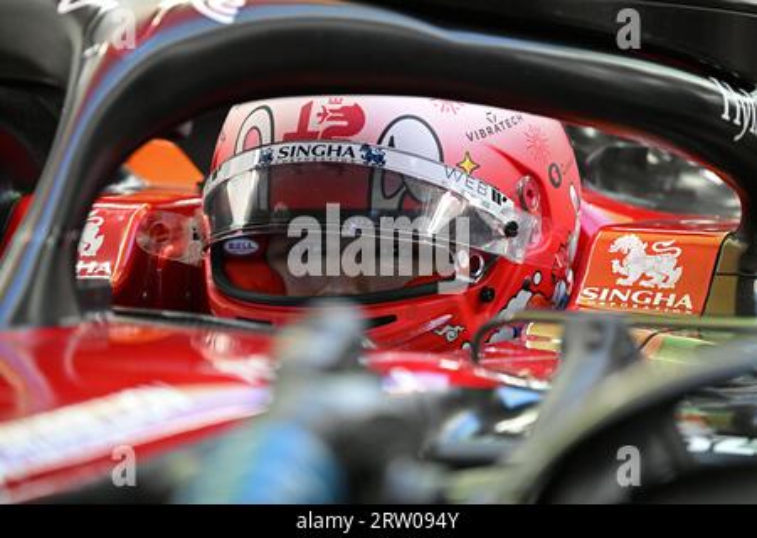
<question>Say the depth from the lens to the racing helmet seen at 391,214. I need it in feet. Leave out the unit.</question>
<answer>4</answer>
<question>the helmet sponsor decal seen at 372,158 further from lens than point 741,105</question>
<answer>Yes.</answer>
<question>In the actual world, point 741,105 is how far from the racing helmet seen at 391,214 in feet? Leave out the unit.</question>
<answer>1</answer>
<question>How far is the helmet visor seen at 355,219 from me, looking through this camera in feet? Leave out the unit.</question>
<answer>4</answer>
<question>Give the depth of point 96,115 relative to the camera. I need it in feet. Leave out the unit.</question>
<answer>3</answer>
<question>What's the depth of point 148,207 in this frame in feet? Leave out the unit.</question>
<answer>5</answer>
